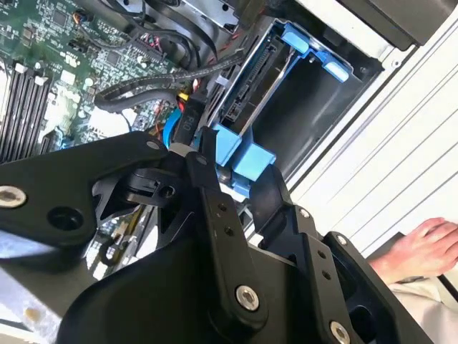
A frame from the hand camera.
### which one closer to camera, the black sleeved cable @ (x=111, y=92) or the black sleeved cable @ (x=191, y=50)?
The black sleeved cable @ (x=111, y=92)

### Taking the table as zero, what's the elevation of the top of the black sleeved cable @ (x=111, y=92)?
16.5 cm

